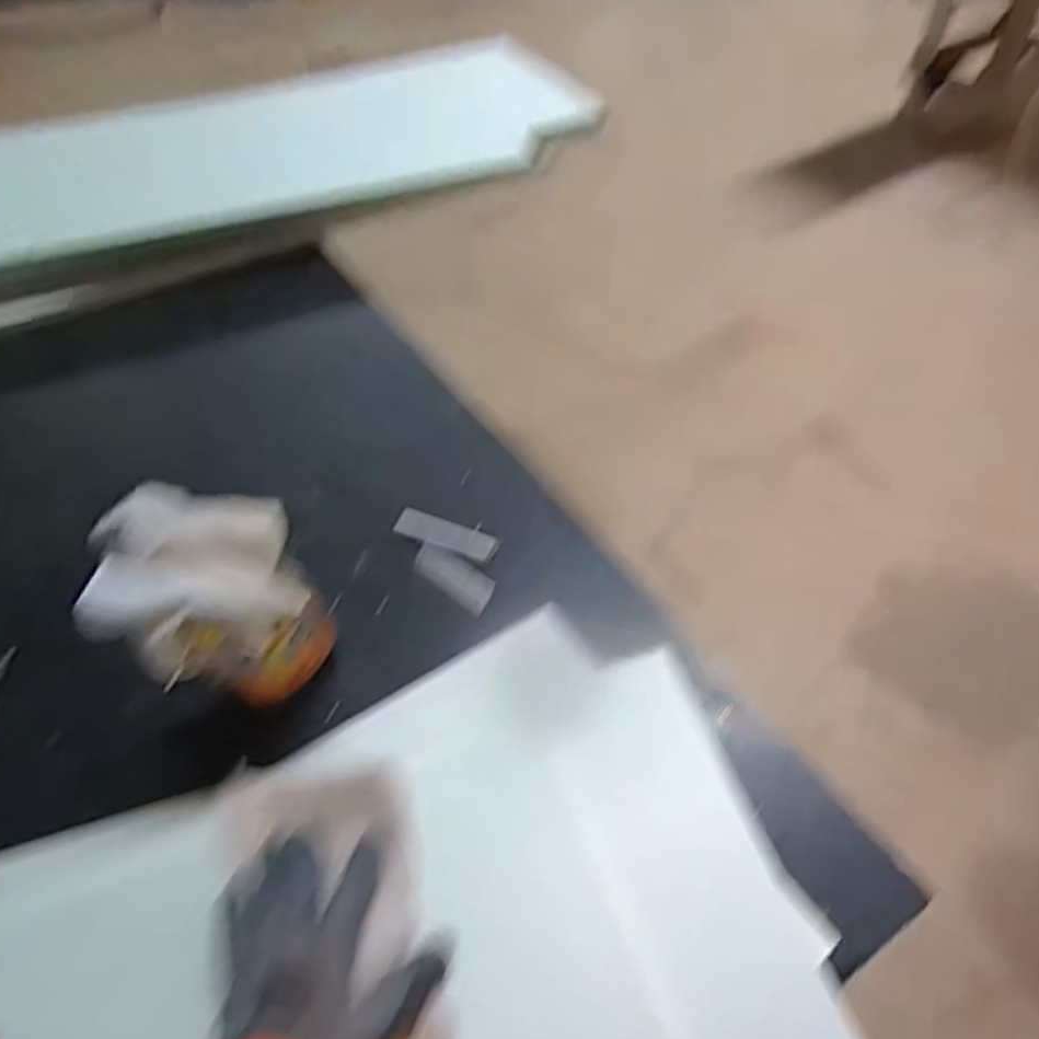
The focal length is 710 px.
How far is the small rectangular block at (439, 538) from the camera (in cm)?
73.2
